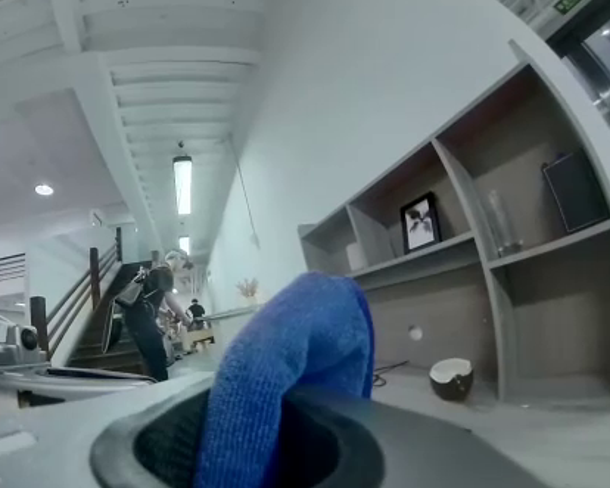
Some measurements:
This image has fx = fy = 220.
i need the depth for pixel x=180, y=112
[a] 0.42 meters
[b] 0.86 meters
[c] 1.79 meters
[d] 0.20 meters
c
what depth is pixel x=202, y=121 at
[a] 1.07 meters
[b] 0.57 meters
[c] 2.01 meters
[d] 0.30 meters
c
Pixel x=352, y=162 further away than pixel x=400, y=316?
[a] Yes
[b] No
a
